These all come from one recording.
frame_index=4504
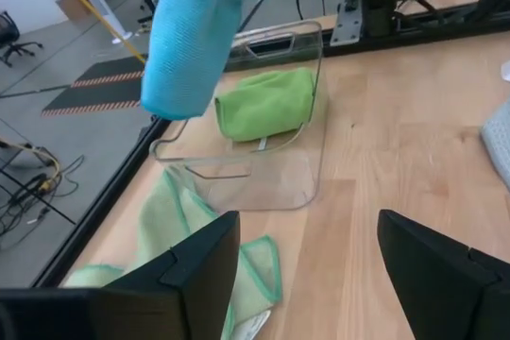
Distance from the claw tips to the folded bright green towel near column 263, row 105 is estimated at 33.8 cm.
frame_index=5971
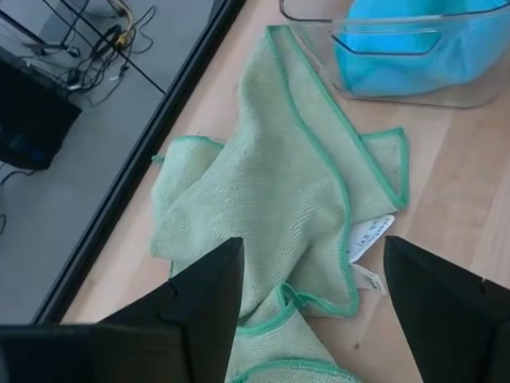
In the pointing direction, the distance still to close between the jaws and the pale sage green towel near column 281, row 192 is 17.5 cm.
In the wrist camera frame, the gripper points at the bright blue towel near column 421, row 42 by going up.
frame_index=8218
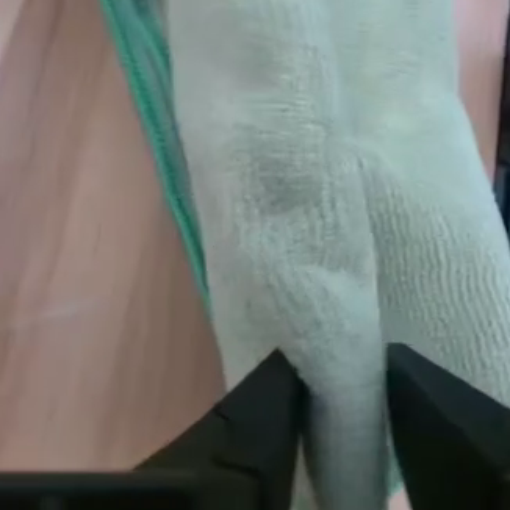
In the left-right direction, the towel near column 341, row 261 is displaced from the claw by 0.1 cm left.
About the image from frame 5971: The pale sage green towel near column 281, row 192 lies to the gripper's left.
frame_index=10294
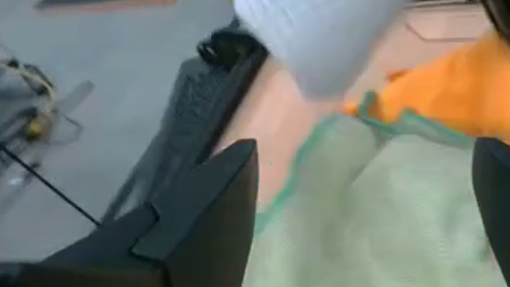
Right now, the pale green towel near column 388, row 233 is 16.6 cm from the gripper tips.
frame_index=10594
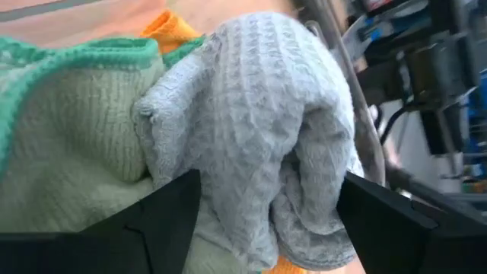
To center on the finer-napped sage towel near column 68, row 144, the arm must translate left.
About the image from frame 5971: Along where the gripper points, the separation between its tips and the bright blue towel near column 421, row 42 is 18.9 cm.
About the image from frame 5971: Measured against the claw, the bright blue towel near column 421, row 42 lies right.
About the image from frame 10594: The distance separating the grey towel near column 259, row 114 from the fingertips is 4.1 cm.
